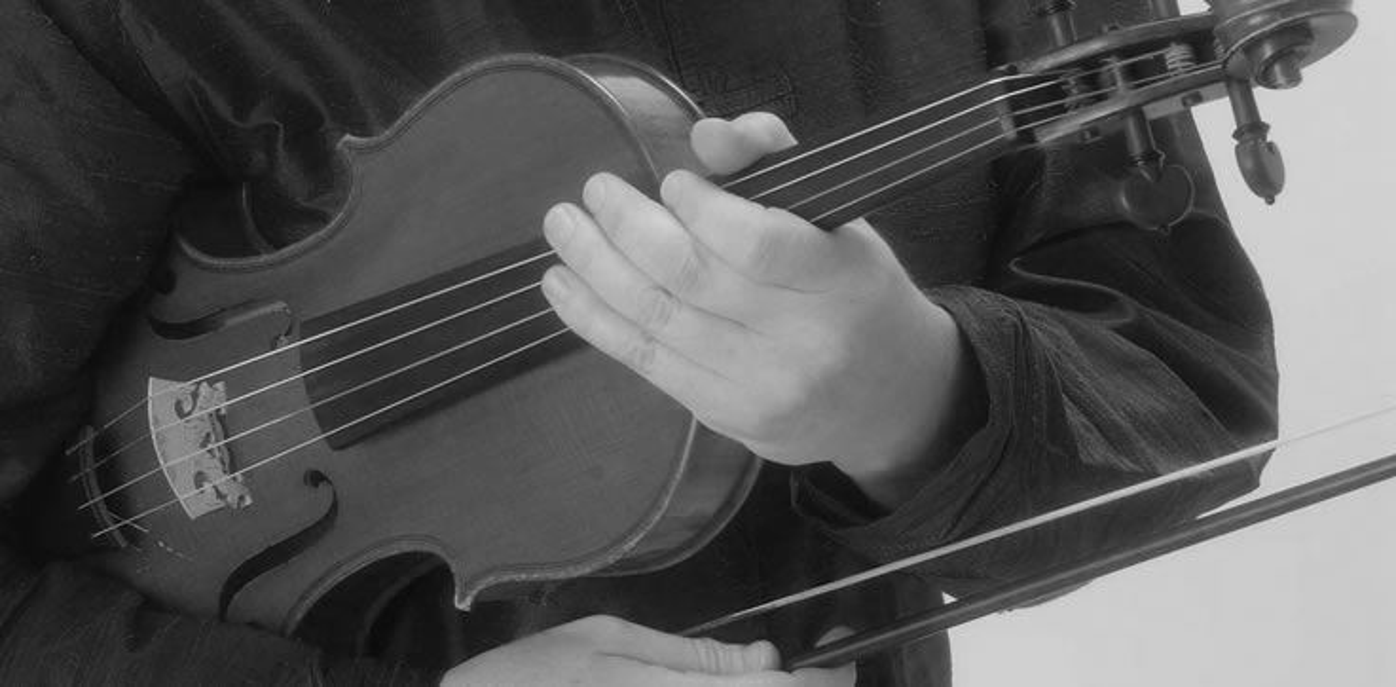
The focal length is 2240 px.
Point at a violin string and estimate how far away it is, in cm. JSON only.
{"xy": [475, 340], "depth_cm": 66.9}
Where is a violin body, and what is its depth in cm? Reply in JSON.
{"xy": [378, 348], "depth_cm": 69.0}
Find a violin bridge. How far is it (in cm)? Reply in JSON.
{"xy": [196, 445], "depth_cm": 72.5}
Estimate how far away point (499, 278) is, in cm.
66.8
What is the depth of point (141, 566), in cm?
74.4
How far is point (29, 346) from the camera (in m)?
0.717
